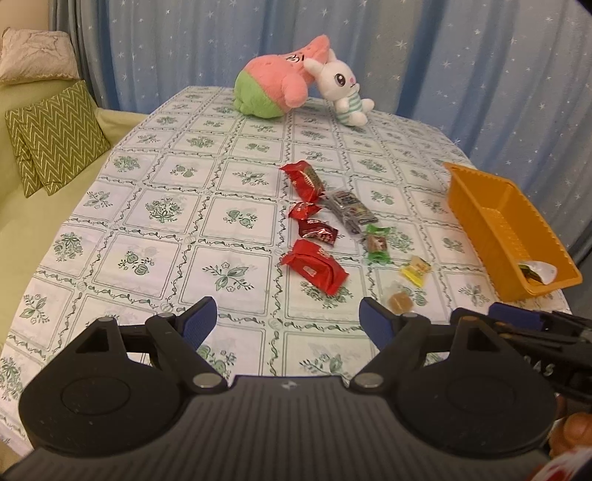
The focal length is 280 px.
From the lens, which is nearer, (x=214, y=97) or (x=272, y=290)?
(x=272, y=290)

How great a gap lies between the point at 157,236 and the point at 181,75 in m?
0.88

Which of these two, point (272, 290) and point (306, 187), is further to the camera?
point (306, 187)

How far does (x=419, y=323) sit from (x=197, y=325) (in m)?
0.09

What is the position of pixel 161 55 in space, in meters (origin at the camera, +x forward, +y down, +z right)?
(0.827, -0.694, -0.492)

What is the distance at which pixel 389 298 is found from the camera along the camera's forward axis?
0.875 feet

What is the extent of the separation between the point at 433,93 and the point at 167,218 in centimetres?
84.5

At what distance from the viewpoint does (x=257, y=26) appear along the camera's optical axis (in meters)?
0.72

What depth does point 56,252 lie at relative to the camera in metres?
0.24

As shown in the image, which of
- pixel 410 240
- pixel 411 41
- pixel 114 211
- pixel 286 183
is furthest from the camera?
pixel 411 41

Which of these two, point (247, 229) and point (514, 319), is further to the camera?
point (247, 229)

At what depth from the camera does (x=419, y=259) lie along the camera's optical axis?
30.5 cm

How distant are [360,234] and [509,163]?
85.0cm

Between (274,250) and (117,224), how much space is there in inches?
7.55

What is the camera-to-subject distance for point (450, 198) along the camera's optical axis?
1.348ft

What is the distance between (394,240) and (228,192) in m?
0.22

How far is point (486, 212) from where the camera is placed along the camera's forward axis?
0.43 metres

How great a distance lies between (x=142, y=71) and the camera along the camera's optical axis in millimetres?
898

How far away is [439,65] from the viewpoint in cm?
64.6

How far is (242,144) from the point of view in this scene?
445 millimetres

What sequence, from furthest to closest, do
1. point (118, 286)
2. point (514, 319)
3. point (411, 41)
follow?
point (411, 41), point (118, 286), point (514, 319)

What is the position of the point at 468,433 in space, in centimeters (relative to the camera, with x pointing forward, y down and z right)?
(3.6, 4.0, 3.6)

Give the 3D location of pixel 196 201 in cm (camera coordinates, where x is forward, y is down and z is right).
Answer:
(33.7, -4.2, -11.7)
